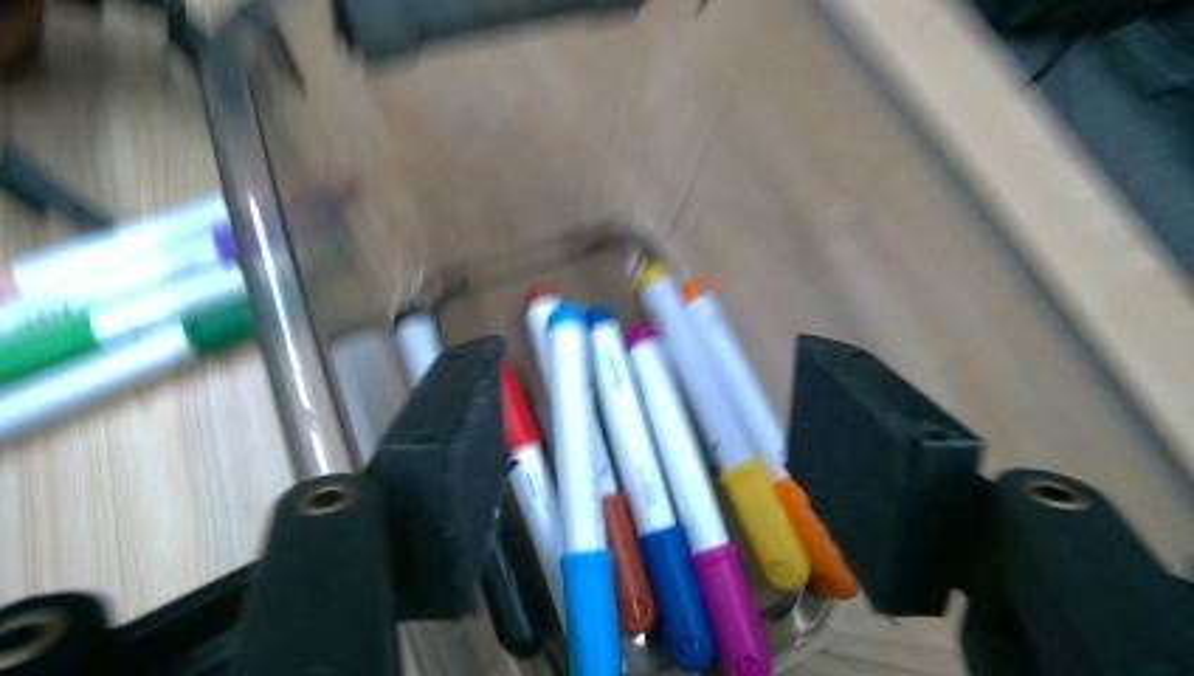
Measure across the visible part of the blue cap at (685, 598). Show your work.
Physical size ≈ 1.6 cm
Edge pixels: (658, 606), (701, 594)
Apparent size = √((701 - 658)² + (606 - 594)²) = 45 px
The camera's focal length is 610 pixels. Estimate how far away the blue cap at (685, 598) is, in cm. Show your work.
Depth = focal length · physical size / apparent size = 610 · 1.6 / 45 = 21.7 cm
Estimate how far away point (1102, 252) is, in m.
0.320
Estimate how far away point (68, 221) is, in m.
0.233
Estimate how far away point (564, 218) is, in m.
0.285
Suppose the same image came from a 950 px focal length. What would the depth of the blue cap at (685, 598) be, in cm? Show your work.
Depth = focal length · physical size / apparent size = 950 · 1.6 / 45 = 33.8 cm
